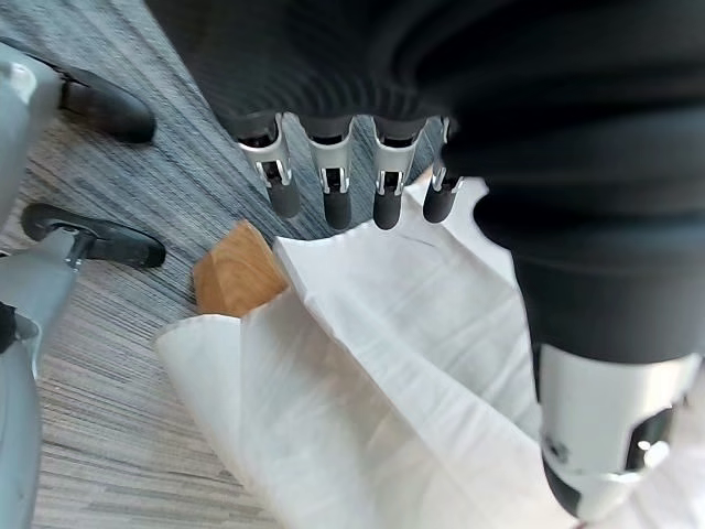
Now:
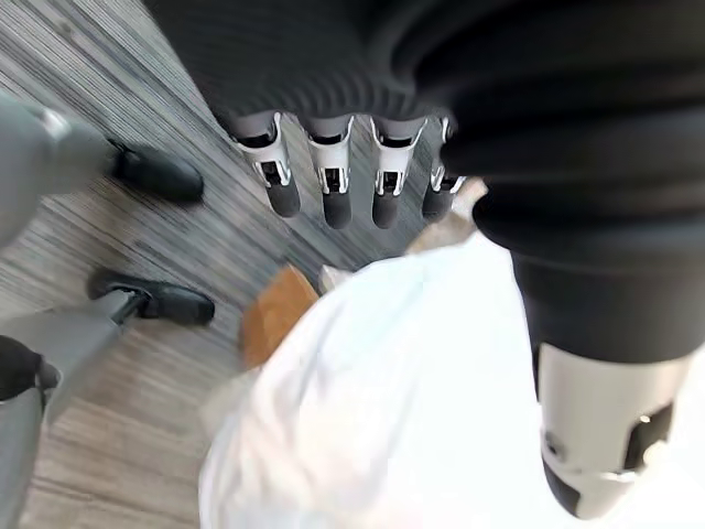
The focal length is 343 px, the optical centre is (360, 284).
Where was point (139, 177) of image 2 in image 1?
[83, 110]
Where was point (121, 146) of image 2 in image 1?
[65, 74]
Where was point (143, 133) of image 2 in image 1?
[86, 57]
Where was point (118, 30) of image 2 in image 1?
out of view
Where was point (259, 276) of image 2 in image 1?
[212, 227]
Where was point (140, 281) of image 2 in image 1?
[82, 218]
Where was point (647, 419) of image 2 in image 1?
on the gripper
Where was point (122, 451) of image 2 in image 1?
[60, 394]
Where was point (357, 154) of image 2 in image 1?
hidden
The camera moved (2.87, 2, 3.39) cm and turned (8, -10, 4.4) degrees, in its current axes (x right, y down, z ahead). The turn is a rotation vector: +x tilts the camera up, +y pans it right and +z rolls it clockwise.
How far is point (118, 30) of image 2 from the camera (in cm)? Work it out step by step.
Match in image 1: out of view, so can't triangulate
Estimated depth ≈ 48.1 cm
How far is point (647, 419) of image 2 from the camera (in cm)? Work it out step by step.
Match in image 1: it moves with the camera, so can't triangulate
Estimated depth ≈ 5.9 cm
